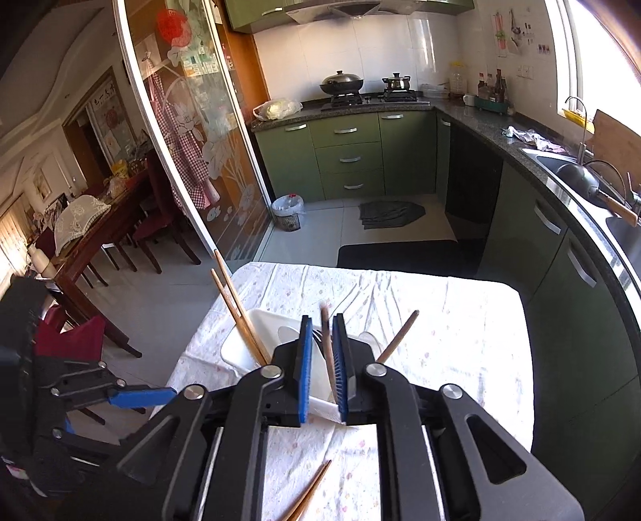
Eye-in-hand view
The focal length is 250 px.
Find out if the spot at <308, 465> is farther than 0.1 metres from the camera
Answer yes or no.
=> Yes.
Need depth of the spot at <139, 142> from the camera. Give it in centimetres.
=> 186.9
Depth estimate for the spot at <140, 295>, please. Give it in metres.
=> 1.704
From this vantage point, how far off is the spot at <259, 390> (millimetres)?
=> 66
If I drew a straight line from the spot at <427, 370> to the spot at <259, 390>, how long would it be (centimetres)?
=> 30.8
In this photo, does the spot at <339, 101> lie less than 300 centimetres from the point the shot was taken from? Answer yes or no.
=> Yes.
